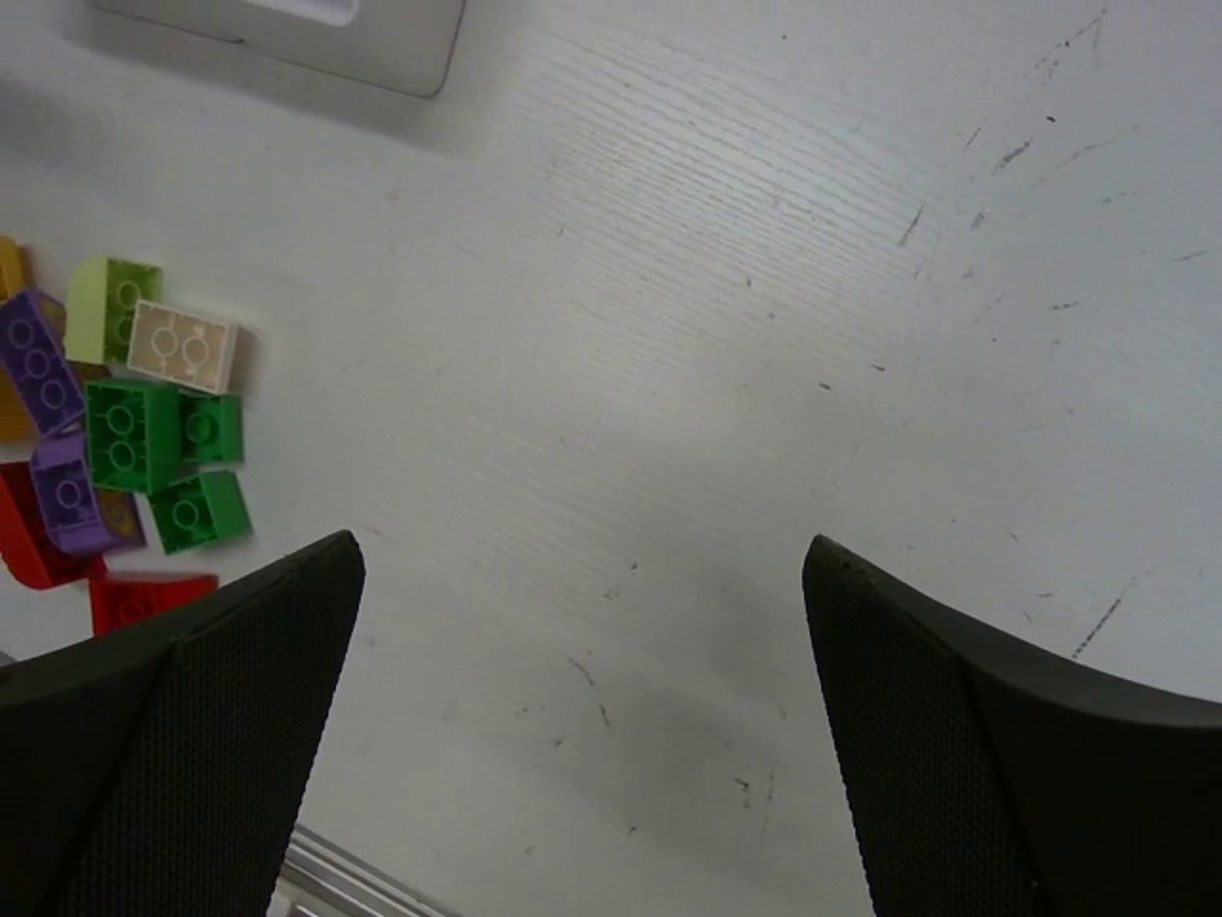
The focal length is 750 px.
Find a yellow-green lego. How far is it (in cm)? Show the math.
Location: (107, 287)
Endpoints: (101, 364), (120, 260)
Size in pixels = sqrt((120 - 101)**2 + (364 - 260)**2) = 106 px
Actual size ~ 4.7 cm
Distance = focal length * actual size / size in pixels = 750 * 4.7 / 106 = 33.3 cm
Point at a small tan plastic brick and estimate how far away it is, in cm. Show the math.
Location: (184, 348)
Endpoints: (173, 381), (190, 314)
Size in pixels = sqrt((190 - 173)**2 + (381 - 314)**2) = 69 px
Actual size ~ 3.1 cm
Distance = focal length * actual size / size in pixels = 750 * 3.1 / 69 = 33.7 cm
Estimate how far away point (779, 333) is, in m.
0.304
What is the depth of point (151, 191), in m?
0.348
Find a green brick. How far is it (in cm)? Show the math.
Location: (197, 511)
Endpoints: (155, 523), (241, 499)
Size in pixels = sqrt((241 - 155)**2 + (523 - 499)**2) = 89 px
Actual size ~ 3.9 cm
Distance = focal length * actual size / size in pixels = 750 * 3.9 / 89 = 32.9 cm
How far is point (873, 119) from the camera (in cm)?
28.9
